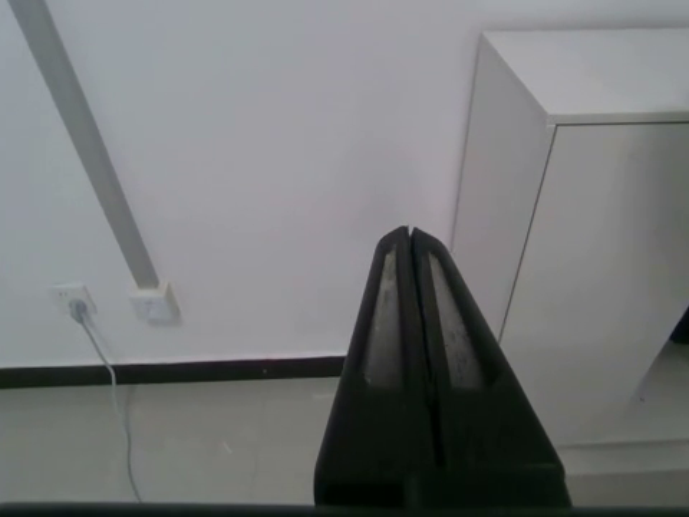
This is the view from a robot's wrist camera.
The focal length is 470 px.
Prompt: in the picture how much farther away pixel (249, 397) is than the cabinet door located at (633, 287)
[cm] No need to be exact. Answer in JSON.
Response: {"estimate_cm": 49}

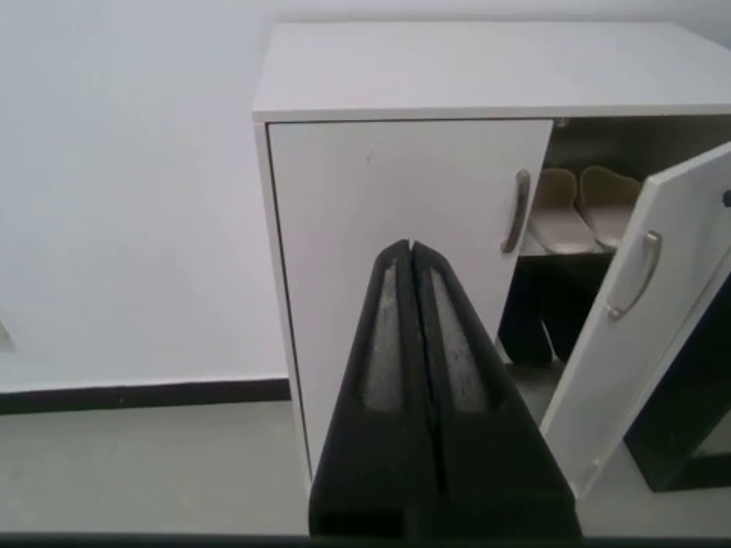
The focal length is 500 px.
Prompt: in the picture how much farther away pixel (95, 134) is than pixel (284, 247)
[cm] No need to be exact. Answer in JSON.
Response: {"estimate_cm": 20}

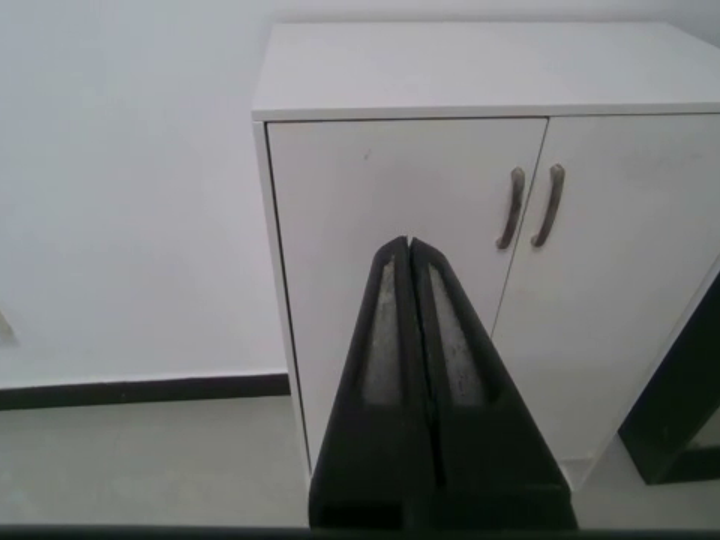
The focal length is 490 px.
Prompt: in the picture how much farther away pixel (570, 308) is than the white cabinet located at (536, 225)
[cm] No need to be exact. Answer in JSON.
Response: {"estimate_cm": 8}

